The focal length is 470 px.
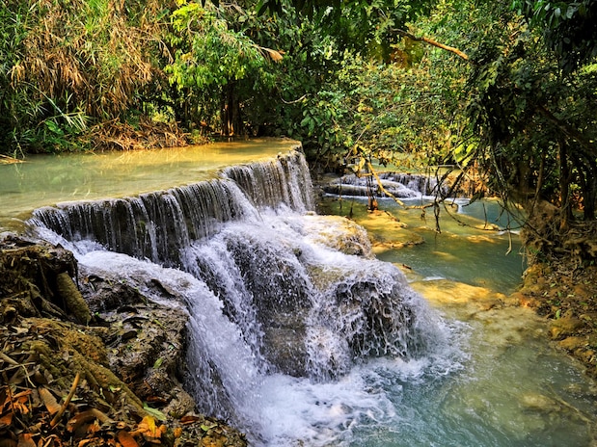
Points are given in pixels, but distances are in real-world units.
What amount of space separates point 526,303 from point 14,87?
29.8 ft

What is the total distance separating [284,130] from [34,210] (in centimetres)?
897

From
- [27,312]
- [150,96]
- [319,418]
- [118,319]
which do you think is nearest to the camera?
[27,312]

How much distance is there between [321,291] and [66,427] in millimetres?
4369

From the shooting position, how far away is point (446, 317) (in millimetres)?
6384

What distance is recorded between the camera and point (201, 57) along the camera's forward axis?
9303 millimetres

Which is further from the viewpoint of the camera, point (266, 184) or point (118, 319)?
point (266, 184)

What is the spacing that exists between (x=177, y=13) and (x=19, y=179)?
4.85 meters

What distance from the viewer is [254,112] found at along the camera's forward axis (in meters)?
12.6

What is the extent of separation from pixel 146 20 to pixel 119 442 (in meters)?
10.5

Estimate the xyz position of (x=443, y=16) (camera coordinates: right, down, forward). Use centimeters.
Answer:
(225, -322, 733)

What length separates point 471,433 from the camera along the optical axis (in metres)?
4.32

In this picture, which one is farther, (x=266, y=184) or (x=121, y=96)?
(x=121, y=96)

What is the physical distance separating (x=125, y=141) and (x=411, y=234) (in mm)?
6356

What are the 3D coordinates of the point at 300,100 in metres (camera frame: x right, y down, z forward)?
(0.05, -2.89, 11.06)

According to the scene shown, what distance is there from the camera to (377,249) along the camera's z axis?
9.13 m

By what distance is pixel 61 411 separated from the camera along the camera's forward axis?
1.60m

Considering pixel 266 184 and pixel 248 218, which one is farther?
pixel 266 184

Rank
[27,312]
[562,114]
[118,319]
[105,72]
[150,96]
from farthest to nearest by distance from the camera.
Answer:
1. [150,96]
2. [105,72]
3. [562,114]
4. [118,319]
5. [27,312]

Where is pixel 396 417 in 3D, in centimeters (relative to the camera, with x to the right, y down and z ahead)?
(95, 187, 453)

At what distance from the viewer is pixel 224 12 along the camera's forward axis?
10.2 m

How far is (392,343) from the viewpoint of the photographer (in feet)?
18.7

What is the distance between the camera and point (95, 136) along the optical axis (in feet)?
31.3
